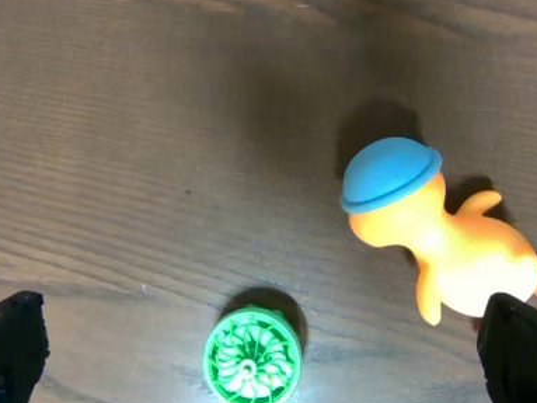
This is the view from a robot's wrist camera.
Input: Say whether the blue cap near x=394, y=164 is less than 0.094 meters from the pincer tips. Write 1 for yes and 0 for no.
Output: 0
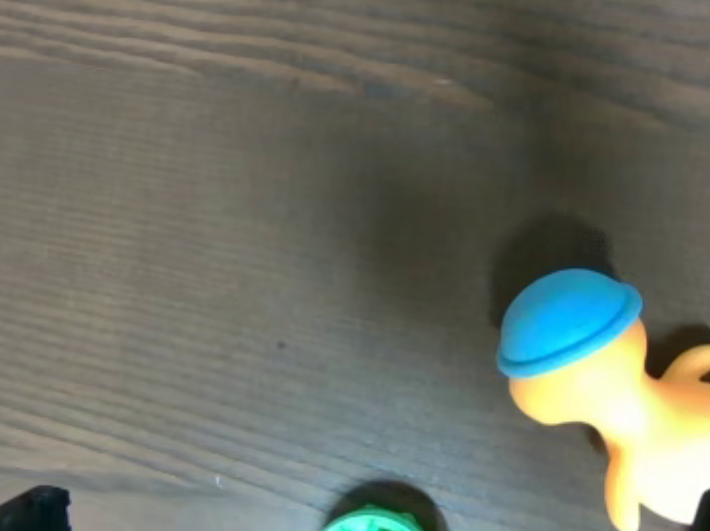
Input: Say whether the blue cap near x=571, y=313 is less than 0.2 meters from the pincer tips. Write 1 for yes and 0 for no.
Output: 1
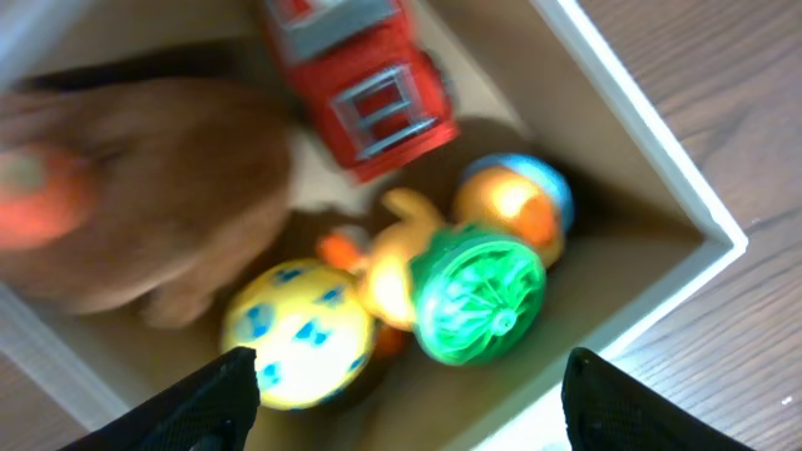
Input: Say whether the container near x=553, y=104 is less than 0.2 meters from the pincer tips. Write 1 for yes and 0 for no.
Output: 1
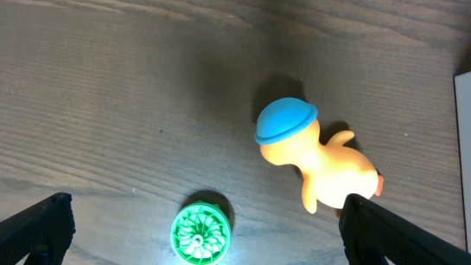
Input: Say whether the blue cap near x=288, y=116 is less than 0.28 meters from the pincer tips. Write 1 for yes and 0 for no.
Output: 1
